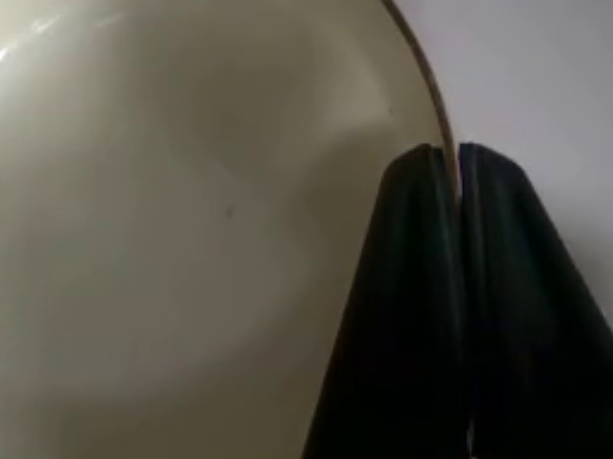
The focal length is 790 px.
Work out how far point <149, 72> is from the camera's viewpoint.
0.179 meters
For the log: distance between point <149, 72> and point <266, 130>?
0.032 meters
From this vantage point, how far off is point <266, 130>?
0.169 meters
